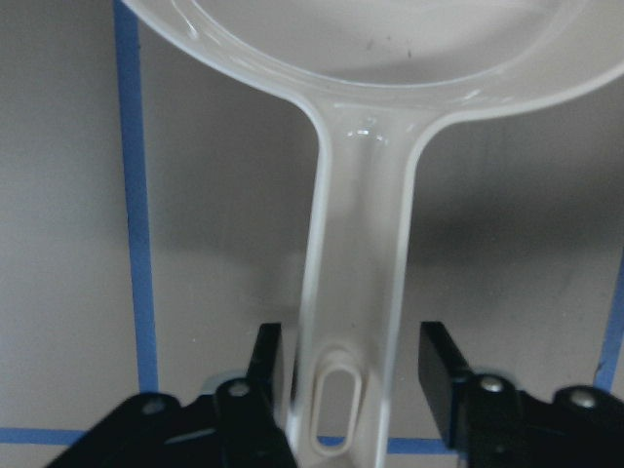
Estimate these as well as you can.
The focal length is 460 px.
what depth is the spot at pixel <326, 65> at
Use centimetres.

I'd estimate 19 cm.

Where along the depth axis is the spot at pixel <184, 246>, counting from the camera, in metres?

Maybe 0.22 m.

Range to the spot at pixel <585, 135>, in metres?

Around 0.21 m.

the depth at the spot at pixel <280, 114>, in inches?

Looks like 8 in.

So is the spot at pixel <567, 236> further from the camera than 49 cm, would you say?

Nope.

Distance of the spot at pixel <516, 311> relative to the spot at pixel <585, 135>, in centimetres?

Approximately 9 cm.

